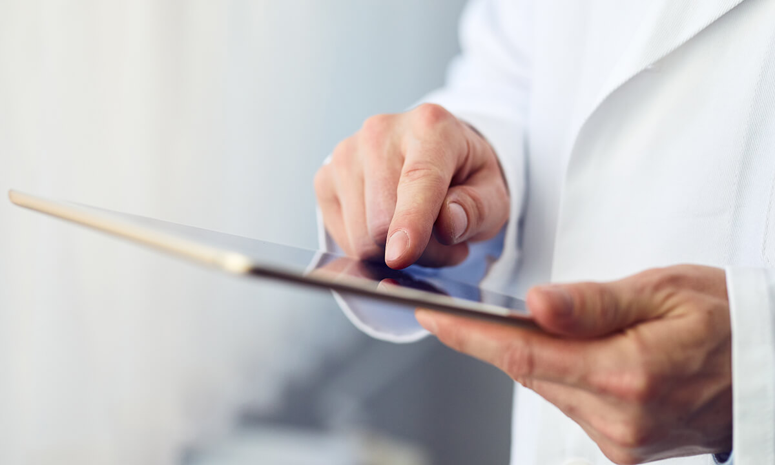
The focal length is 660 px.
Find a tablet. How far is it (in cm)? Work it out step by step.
Location: (291, 263)
Endpoints: (12, 201), (535, 325)
Size in pixels = sqrt((535 - 12)^2 + (325 - 201)^2) = 537 px
Physical size ≈ 25.0 cm
Distance = focal length * physical size / size in pixels = 660 * 25.0 / 537 = 30.7 cm
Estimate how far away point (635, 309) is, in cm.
35.2
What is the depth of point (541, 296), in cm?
31.6
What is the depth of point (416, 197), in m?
0.440
